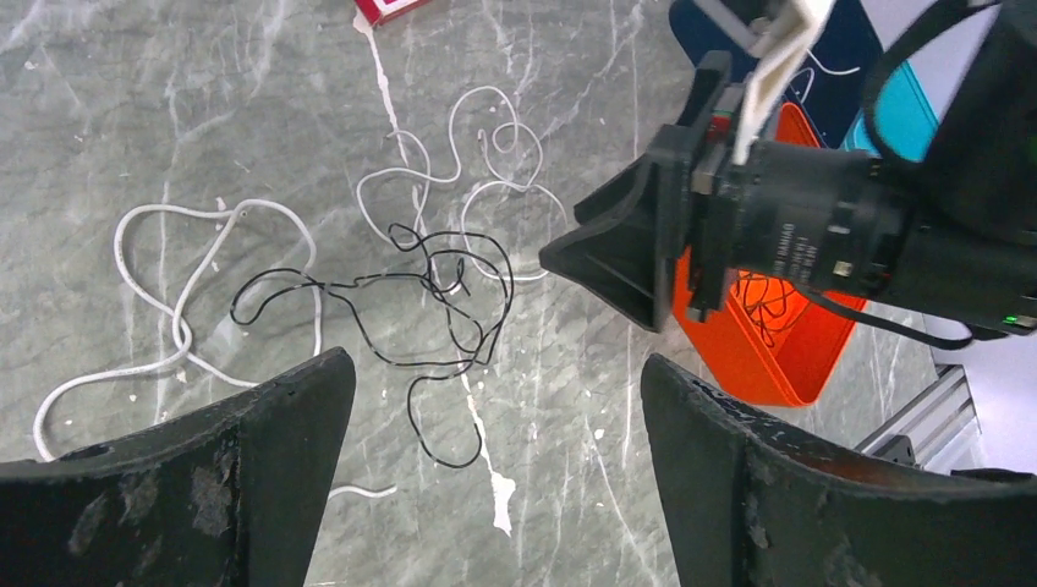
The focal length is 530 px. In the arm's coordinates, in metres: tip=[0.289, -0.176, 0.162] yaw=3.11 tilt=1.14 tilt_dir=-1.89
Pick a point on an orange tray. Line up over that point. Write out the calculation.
Orange tray: pixel (772, 372)
Where the gripper would land: (353, 371)
Error right in the picture ~ 0.283 m
Error up in the picture ~ 0.006 m
Picture right, in the arm's axes = (cos(yaw), sin(yaw)) = (cos(3.11), sin(3.11)) = (-1.000, 0.032)
Picture up, in the arm's axes = (-sin(yaw), cos(yaw)) = (-0.032, -1.000)
Move = error right * picture right + error up * picture up = 0.283 * (-1.000, 0.032) + 0.006 * (-0.032, -1.000) = (-0.283, 0.003) m
Goal = tip + move = (0.289, -0.176) + (-0.283, 0.003) = (0.006, -0.173) m
Length of the move = sqrt((-0.283)**2 + 0.003**2) = 0.283 m
Already lined up (within 0.02 m)? 0.283 >= 0.02, so no
